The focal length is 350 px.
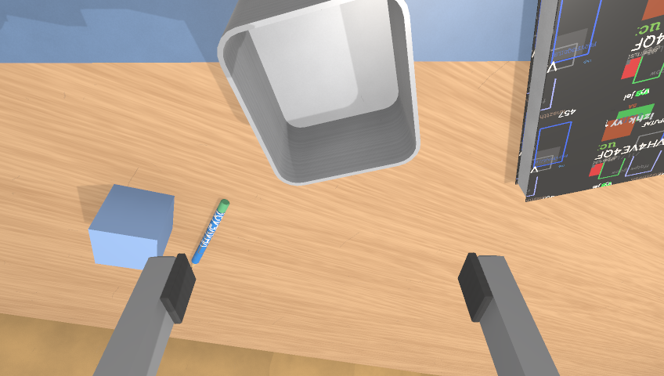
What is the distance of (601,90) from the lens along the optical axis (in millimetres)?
224

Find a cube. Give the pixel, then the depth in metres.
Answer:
(131, 227), 0.277 metres

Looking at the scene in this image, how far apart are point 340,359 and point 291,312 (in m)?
0.199

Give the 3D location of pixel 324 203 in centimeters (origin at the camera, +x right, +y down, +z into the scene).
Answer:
(-0.7, 1.4, 32.6)

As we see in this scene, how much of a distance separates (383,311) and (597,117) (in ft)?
1.157

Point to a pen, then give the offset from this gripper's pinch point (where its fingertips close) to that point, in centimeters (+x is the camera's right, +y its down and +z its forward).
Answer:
(210, 231), offset (-11.6, 2.0, 23.8)

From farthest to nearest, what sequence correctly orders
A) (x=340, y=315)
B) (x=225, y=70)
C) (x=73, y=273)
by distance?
(x=340, y=315)
(x=73, y=273)
(x=225, y=70)

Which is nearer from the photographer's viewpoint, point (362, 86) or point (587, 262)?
point (362, 86)

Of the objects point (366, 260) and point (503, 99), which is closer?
point (503, 99)

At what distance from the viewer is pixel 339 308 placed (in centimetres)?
47.8

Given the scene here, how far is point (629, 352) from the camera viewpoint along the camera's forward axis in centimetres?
65.0

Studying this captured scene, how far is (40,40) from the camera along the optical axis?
211 mm

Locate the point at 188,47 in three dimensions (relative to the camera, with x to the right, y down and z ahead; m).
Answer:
(-0.089, -0.087, 0.217)

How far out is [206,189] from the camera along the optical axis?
30.8 cm

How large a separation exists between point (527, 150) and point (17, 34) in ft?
1.157

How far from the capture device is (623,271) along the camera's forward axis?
0.436m

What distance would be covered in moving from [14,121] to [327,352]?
0.523m

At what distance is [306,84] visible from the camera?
23.5 centimetres

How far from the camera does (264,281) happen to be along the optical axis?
16.59 inches

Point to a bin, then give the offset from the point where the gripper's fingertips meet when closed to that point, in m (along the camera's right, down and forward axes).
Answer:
(325, 84), offset (-0.003, -0.092, 0.137)
